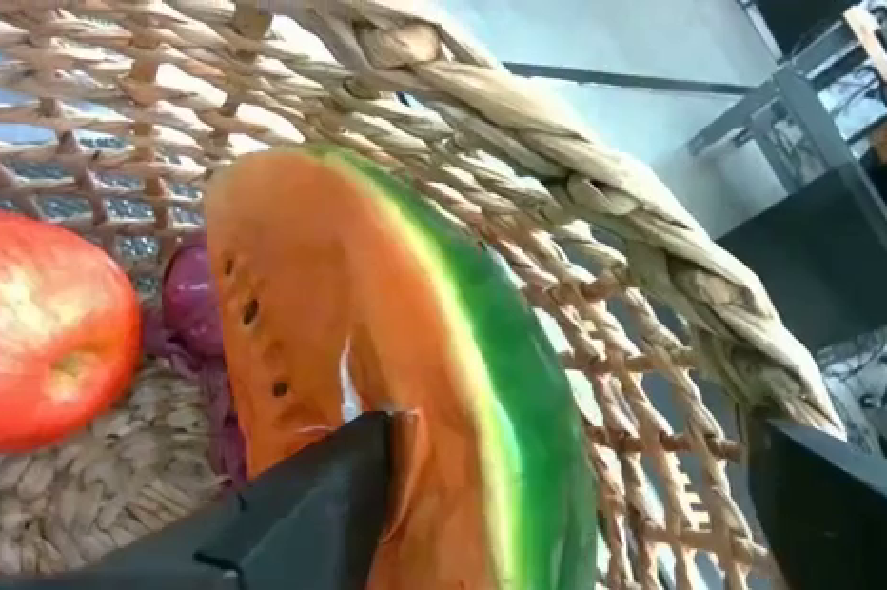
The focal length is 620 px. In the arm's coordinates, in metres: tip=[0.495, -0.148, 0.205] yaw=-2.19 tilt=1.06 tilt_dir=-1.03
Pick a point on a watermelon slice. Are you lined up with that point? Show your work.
Watermelon slice: pixel (417, 412)
Where the gripper would land if lowered straight down: (580, 447)
Gap right in the image ≈ -0.029 m
Gap up in the image ≈ 0.001 m
Image right, in the arm's axes = (cos(yaw), sin(yaw)) = (cos(-2.19), sin(-2.19)) = (-0.580, -0.814)
Image up, in the arm's axes = (-sin(yaw), cos(yaw)) = (0.814, -0.580)
Move = gap right × image right + gap up × image up = -0.029 × (-0.580, -0.814) + 0.001 × (0.814, -0.580) = (0.018, 0.023) m
Target = tip + move = (0.495, -0.148) + (0.018, 0.023) = (0.513, -0.125) m
Length of the move = √(0.018² + 0.023²) = 0.029 m
Lined up (within 0.02 m)? 0.029 ≥ 0.02, so no
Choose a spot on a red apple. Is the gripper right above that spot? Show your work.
Red apple: pixel (18, 328)
Where the gripper would land if lowered straight down: (580, 447)
Gap right in the image ≈ -0.100 m
Gap up in the image ≈ 0.055 m
Image right, in the arm's axes = (cos(yaw), sin(yaw)) = (cos(-2.19), sin(-2.19)) = (-0.580, -0.814)
Image up, in the arm's axes = (-sin(yaw), cos(yaw)) = (0.814, -0.580)
Move = gap right × image right + gap up × image up = -0.100 × (-0.580, -0.814) + 0.055 × (0.814, -0.580) = (0.103, 0.050) m
Target = tip + move = (0.495, -0.148) + (0.103, 0.050) = (0.598, -0.098) m
Length of the move = √(0.103² + 0.050²) = 0.114 m
Lined up (within 0.02 m)? 0.114 ≥ 0.02, so no
